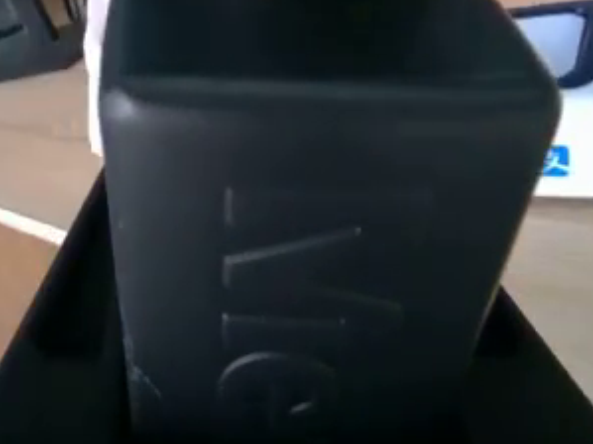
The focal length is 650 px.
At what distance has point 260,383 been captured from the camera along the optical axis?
0.07 meters

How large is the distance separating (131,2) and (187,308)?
2.9 centimetres

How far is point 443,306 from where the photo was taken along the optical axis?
64mm

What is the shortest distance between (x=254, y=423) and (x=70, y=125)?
0.66 metres

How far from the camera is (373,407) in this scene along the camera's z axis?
0.07m

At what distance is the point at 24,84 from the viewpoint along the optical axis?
2.856 ft

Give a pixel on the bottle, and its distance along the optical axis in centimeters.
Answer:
(320, 169), 5.3 centimeters

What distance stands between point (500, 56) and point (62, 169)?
58.5cm

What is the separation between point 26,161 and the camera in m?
0.64

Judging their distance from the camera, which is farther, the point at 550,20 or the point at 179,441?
the point at 550,20

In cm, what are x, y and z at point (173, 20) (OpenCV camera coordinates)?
(-1.0, -1.7, 5.4)

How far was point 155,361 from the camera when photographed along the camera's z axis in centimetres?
6.6

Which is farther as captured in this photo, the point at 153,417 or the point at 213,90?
the point at 153,417

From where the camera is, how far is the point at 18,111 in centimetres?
77.8

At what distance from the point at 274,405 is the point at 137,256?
0.080 feet

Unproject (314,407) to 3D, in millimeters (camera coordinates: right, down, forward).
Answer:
(2, 20, 72)

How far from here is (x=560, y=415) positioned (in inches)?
3.07

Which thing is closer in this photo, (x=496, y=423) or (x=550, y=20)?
(x=496, y=423)
